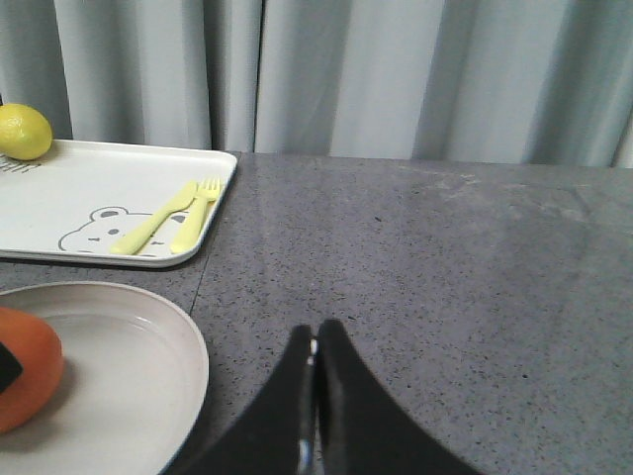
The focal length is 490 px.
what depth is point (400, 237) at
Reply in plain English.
Looks like 19.8 inches.

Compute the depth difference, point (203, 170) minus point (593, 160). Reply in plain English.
That's about -4.6 inches.

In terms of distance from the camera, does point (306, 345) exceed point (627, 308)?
no

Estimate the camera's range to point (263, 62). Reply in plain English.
25.3 inches.

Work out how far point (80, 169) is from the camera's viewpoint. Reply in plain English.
23.1 inches, roughly.

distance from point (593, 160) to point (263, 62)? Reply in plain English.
About 19.7 inches.

